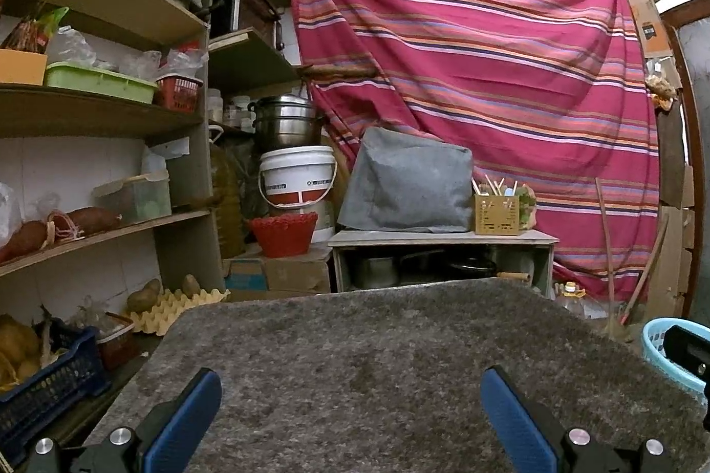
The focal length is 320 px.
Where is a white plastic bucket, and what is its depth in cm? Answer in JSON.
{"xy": [296, 176], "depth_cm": 111.8}
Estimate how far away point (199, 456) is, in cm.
24.7
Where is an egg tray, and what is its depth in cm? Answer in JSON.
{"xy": [153, 322], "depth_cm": 73.2}
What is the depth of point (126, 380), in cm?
52.4
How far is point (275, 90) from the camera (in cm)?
125.6
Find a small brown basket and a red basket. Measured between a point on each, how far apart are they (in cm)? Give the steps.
Small brown basket: at (495, 213), depth ≈ 93.4 cm
Red basket: at (287, 234), depth ≈ 97.3 cm
Offset across the image ≈ 67.1 cm
Depth offset = 97.3 − 93.4 = 3.9 cm
Distance = √(offset across the image² + depth offset²) = √(67.1² + 3.9²) = 67.2 cm
